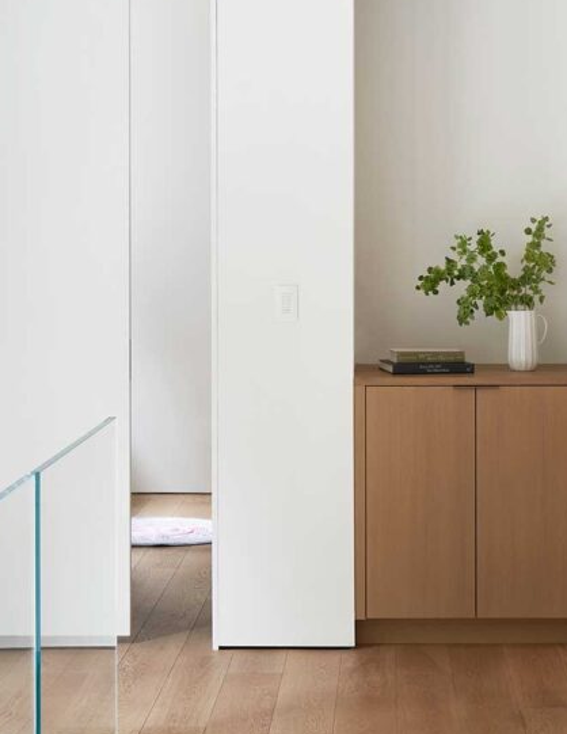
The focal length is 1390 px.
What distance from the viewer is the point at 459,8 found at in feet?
16.1

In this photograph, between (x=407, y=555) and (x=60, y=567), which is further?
(x=407, y=555)

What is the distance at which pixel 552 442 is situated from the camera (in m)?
4.48

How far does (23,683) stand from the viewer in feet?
8.63

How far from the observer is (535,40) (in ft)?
16.1

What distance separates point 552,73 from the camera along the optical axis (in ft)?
16.0

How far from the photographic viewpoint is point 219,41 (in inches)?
172

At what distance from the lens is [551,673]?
14.1 ft

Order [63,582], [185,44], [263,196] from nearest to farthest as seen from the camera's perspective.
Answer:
[63,582], [263,196], [185,44]

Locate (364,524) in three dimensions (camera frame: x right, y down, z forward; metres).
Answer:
(0.26, 0.51, 4.53)

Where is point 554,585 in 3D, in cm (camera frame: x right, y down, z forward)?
(88, 71, 453)

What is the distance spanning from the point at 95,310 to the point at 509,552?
5.10 feet

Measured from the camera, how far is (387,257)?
5.02m

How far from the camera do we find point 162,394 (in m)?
6.70

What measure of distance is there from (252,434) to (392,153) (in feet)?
3.93

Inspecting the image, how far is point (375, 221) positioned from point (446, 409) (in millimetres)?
863

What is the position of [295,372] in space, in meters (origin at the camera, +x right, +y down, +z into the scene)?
(0.04, 0.02, 4.48)

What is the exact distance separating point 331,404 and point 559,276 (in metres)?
1.05

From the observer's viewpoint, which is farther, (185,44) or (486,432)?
(185,44)

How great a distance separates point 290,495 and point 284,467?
0.10 metres

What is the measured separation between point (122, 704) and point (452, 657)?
3.54 ft

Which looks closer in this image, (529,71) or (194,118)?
(529,71)

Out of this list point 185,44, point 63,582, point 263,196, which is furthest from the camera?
point 185,44
